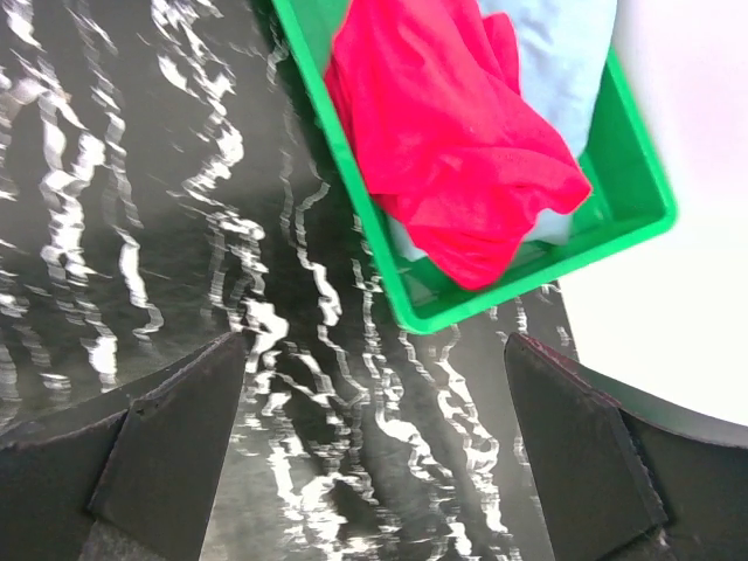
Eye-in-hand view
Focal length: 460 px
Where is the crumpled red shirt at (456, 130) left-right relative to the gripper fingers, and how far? right 52mm
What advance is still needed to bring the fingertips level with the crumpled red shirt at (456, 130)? about 182mm
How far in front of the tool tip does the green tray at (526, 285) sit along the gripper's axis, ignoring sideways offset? about 141mm
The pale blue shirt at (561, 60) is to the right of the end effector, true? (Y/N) Y
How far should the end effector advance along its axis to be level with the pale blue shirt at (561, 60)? about 286mm
